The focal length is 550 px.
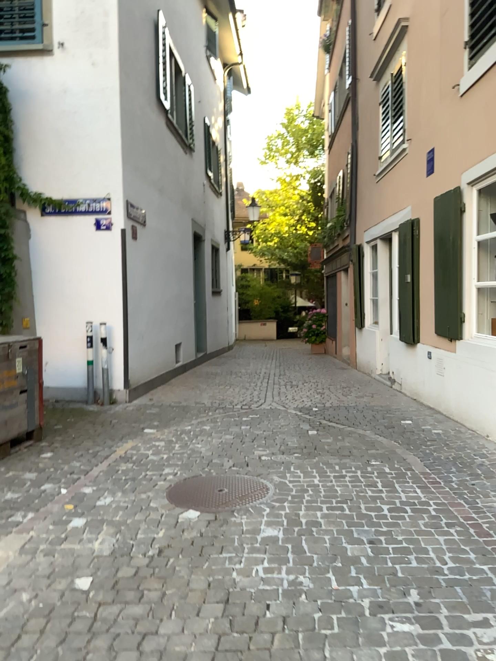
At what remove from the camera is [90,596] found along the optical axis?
2.41 meters

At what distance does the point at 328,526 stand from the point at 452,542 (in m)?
0.64

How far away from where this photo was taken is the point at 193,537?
9.72ft

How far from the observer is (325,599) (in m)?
2.29

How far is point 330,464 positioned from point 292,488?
0.62m

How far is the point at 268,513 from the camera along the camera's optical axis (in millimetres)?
3254

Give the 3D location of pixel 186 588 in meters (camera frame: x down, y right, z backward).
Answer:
(1.17, -0.27, -2.44)

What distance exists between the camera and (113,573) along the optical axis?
8.55ft

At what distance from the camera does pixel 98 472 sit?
410cm

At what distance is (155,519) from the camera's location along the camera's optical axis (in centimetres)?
322

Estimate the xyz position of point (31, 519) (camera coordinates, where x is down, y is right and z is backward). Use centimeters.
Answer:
(116, -128, -329)

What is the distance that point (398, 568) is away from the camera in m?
2.54

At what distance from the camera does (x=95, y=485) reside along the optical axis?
3.83 meters

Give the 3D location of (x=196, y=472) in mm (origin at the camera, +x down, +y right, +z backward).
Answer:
(1096, -371, -4066)

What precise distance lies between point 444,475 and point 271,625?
2211 mm
